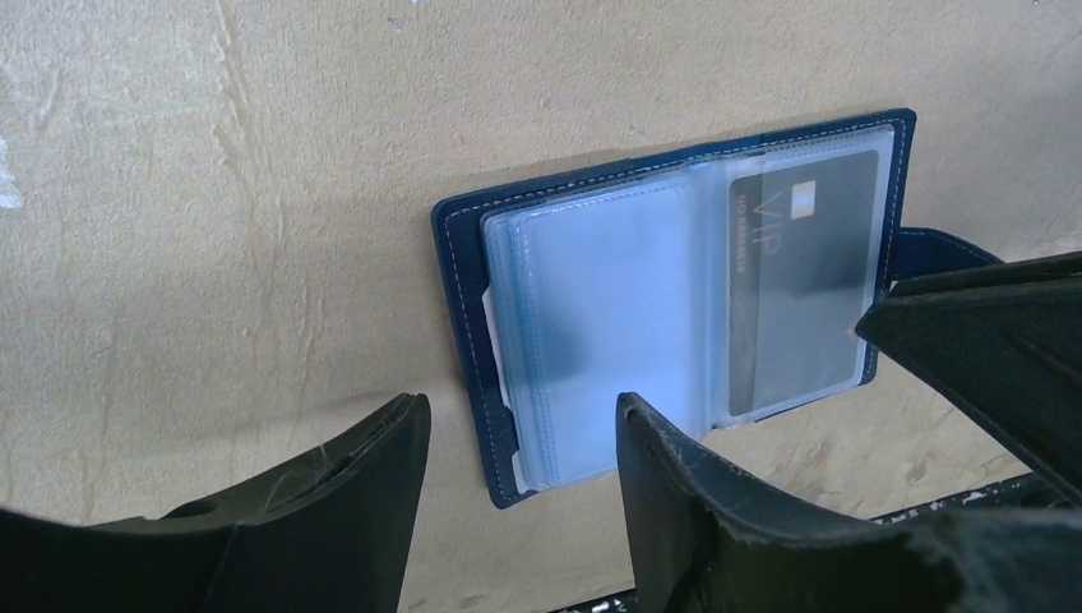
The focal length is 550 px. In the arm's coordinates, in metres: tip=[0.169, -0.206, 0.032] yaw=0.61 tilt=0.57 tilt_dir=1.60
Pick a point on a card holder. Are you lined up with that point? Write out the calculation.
Card holder: pixel (670, 275)
Going straight down, the gripper lands at: (504, 378)
Gap right in the image ≈ 0.051 m
Gap up in the image ≈ 0.028 m
Image right, in the arm's axes = (cos(yaw), sin(yaw)) = (cos(0.61), sin(0.61)) = (0.820, 0.573)
Image up, in the arm's axes = (-sin(yaw), cos(yaw)) = (-0.573, 0.820)
Move = gap right × image right + gap up × image up = 0.051 × (0.820, 0.573) + 0.028 × (-0.573, 0.820) = (0.026, 0.052) m
Goal = tip + move = (0.169, -0.206) + (0.026, 0.052) = (0.195, -0.154) m
Length of the move = √(0.026² + 0.052²) = 0.058 m
Lined up (within 0.02 m)? 0.058 ≥ 0.02, so no
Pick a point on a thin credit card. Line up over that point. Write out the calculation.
Thin credit card: pixel (801, 207)
Going straight down, the gripper lands at: (504, 378)
Gap right in the image ≈ 0.097 m
Gap up in the image ≈ 0.046 m
Image right, in the arm's axes = (cos(yaw), sin(yaw)) = (cos(0.61), sin(0.61)) = (0.820, 0.573)
Image up, in the arm's axes = (-sin(yaw), cos(yaw)) = (-0.573, 0.820)
Move = gap right × image right + gap up × image up = 0.097 × (0.820, 0.573) + 0.046 × (-0.573, 0.820) = (0.053, 0.093) m
Goal = tip + move = (0.169, -0.206) + (0.053, 0.093) = (0.222, -0.113) m
Length of the move = √(0.053² + 0.093²) = 0.107 m
Lined up before the move (within 0.02 m)? 0.107 ≥ 0.02, so no
